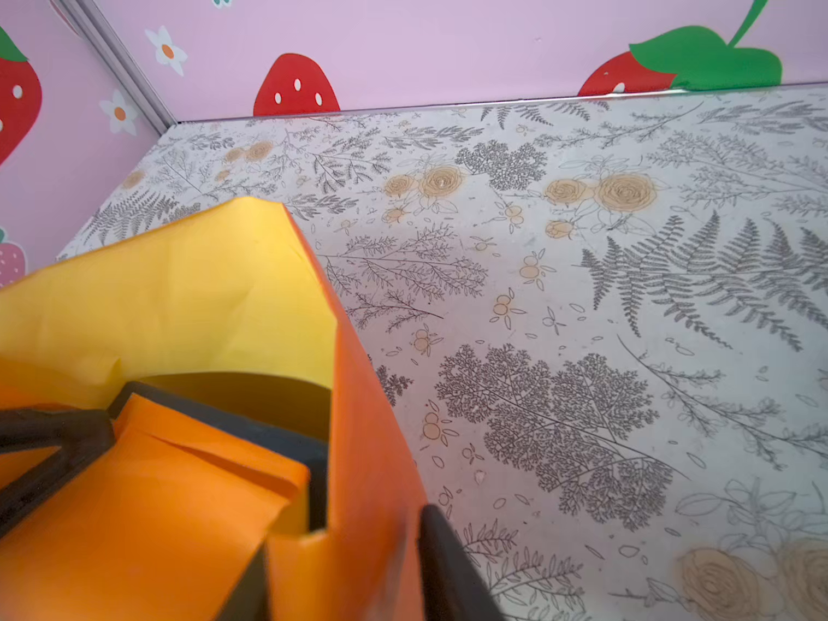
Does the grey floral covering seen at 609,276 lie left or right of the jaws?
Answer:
Right
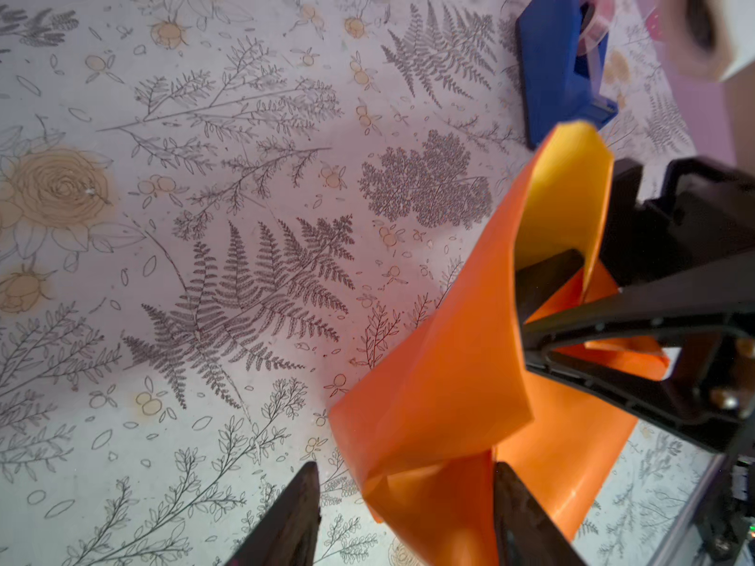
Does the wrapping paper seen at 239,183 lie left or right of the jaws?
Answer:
Left
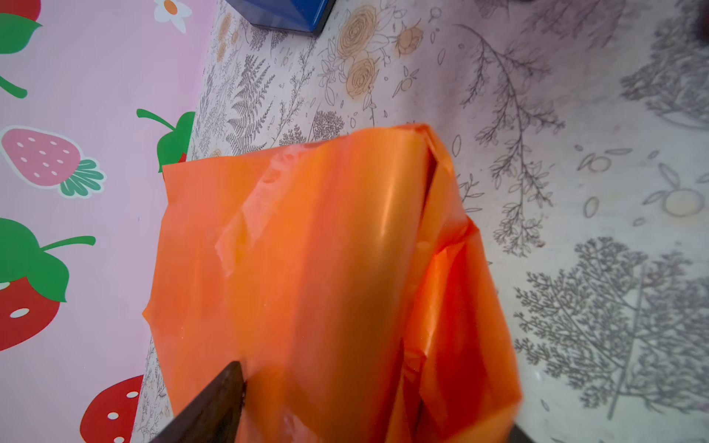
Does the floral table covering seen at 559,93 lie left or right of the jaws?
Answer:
Right
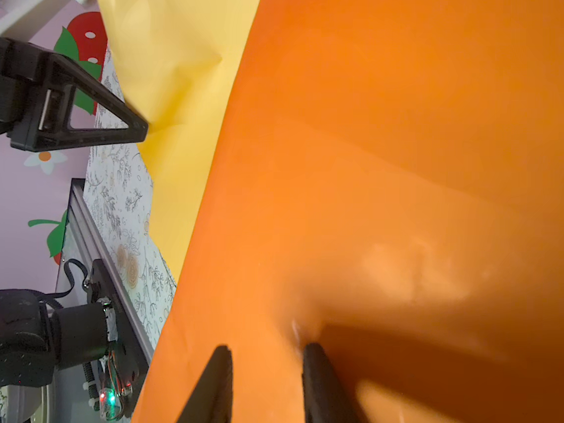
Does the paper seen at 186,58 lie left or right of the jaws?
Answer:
Left
